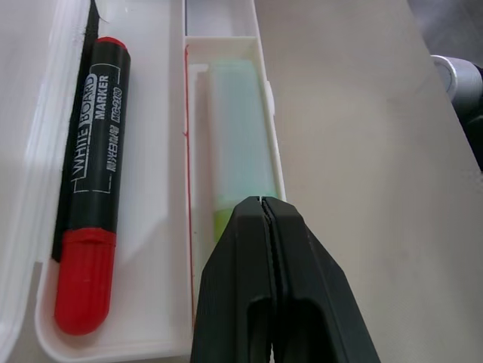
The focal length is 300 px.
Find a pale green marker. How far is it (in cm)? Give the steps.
Position in the image: (242, 166)
Edges: (211, 150), (268, 148)
Size in the image = √((268 - 211)² + (150 - 148)²) = 57 px
Physical size ≈ 2.4 cm
Distance = focal length × physical size / size in the image = 300 × 2.4 / 57 = 12.6 cm
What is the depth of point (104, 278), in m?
0.101
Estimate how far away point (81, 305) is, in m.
0.094
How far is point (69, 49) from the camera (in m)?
0.131
